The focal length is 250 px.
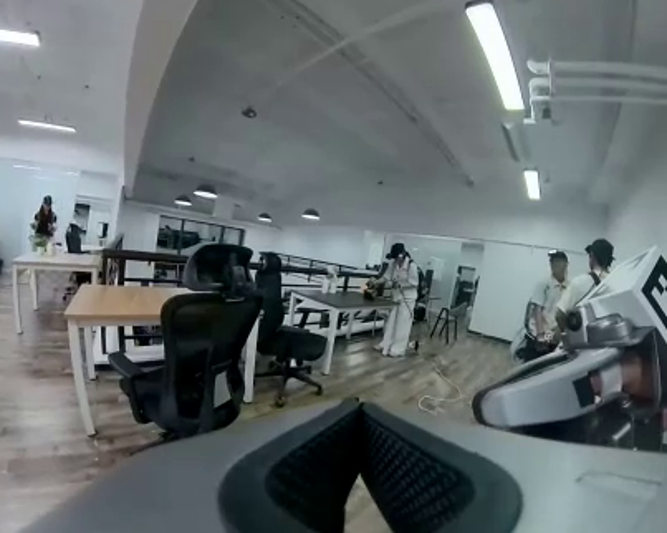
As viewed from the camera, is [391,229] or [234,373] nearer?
[234,373]

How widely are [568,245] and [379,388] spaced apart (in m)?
4.671

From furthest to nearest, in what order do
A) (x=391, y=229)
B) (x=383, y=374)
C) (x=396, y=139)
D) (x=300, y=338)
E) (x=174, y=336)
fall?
(x=391, y=229) > (x=396, y=139) > (x=383, y=374) > (x=300, y=338) > (x=174, y=336)

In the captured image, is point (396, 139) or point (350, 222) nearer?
point (396, 139)

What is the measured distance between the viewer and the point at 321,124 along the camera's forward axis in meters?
4.161

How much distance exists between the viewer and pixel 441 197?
5745mm

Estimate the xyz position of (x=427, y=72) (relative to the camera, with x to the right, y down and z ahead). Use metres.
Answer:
(1.042, -2.281, 2.380)

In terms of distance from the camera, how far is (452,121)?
3206mm

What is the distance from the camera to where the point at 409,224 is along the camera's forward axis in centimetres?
606.1

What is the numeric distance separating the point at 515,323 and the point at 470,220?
8.206 ft

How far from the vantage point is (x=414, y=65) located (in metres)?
2.328

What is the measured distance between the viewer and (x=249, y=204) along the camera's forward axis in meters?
6.613

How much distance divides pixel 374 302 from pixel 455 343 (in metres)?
2.365

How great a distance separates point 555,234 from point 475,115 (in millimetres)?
3050

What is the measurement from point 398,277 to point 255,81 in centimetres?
340.9

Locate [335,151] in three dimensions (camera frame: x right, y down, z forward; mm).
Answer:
(11, -2476, 5139)

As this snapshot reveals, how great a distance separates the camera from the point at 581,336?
15.1 cm

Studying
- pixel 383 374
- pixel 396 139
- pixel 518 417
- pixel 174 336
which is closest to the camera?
pixel 518 417

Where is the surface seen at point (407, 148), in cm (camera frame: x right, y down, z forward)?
(140.0, -230.3, 445.6)

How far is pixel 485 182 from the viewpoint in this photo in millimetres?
5015

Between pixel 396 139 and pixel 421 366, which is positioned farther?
pixel 396 139

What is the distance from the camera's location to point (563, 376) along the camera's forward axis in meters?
0.116

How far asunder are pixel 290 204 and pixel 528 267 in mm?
5835
